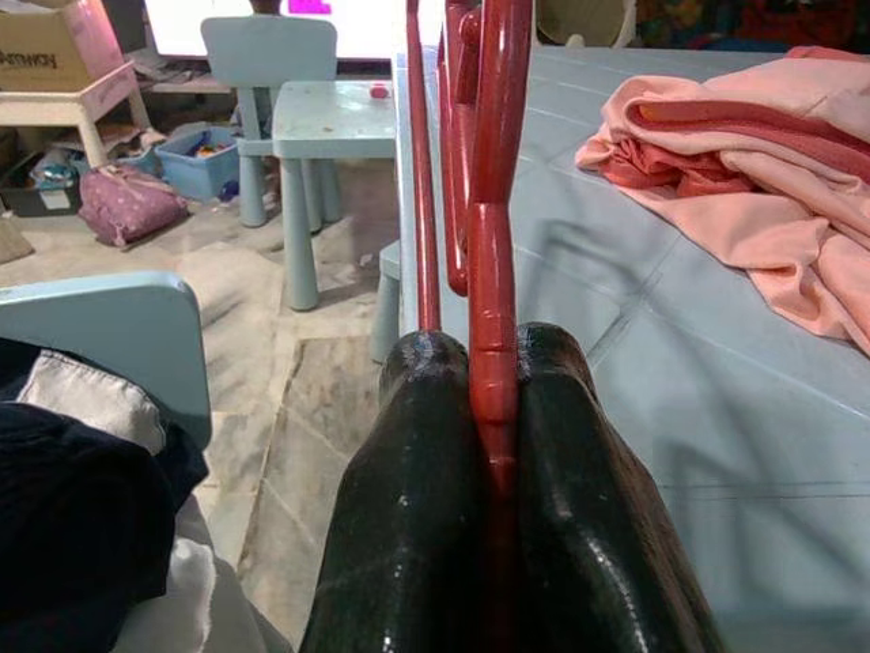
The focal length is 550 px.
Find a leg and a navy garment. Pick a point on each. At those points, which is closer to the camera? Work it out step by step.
Leg: at (301, 272), depth ≈ 132.4 cm
Navy garment: at (86, 497), depth ≈ 18.5 cm
Depths: 18.5 < 132.4
Closer: navy garment
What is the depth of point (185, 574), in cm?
28.0
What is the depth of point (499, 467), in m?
0.068
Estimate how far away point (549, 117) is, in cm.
46.4
